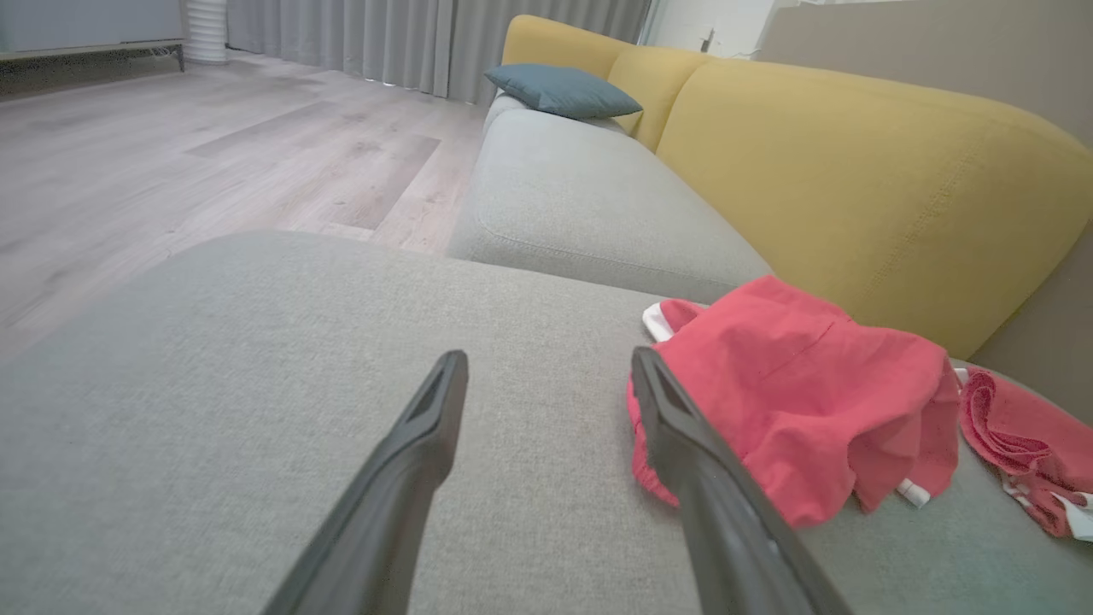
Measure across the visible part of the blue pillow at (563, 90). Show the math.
True size ≈ 64.7 cm
Opposite edges: (486, 72), (641, 109)
Size in pixels = √((641 − 486)² + (109 − 72)²) = 159 px
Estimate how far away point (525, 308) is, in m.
0.366
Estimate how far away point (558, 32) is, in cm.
245.7
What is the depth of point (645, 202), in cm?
76.2
